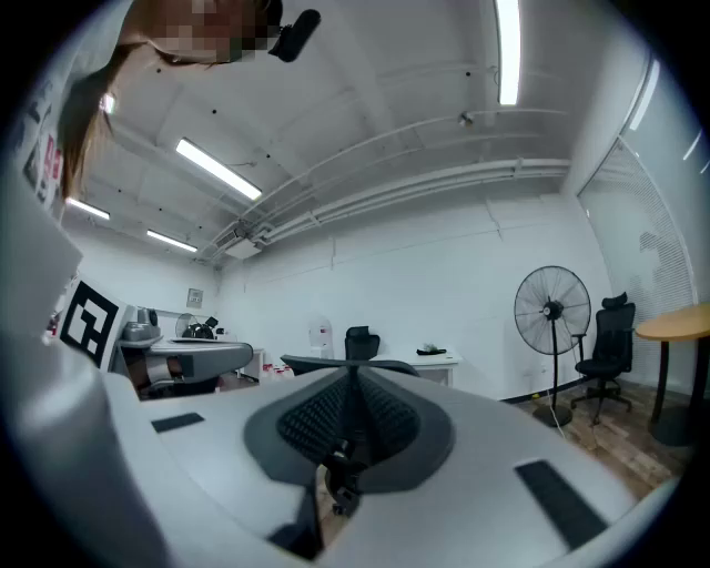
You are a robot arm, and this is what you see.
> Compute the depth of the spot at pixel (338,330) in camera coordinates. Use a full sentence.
The image puts the spot at pixel (338,330) at a depth of 2.38 metres.
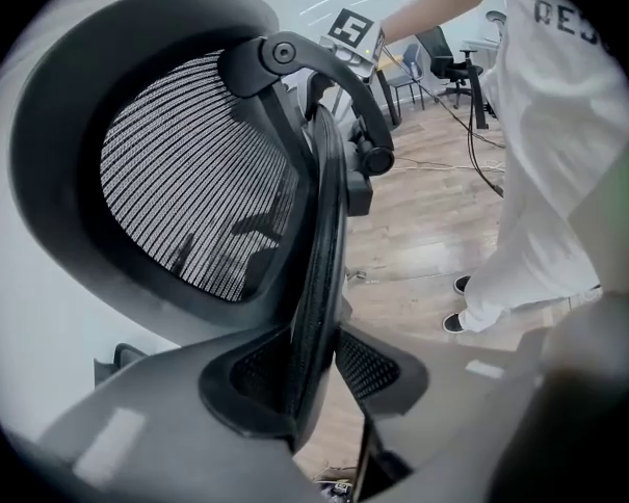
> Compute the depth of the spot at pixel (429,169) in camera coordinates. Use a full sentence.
The image puts the spot at pixel (429,169) at a depth of 1.00 metres.
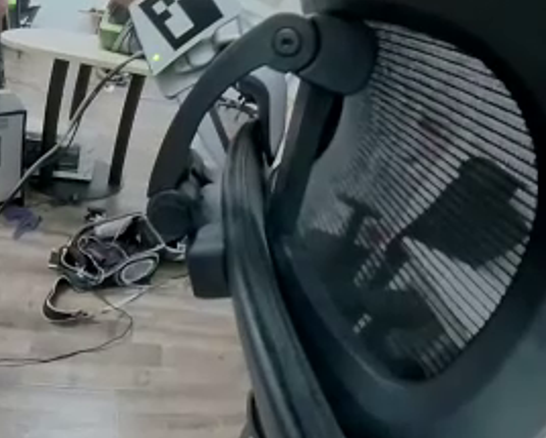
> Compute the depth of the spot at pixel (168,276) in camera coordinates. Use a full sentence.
The image puts the spot at pixel (168,276) at a depth of 1.39 metres.
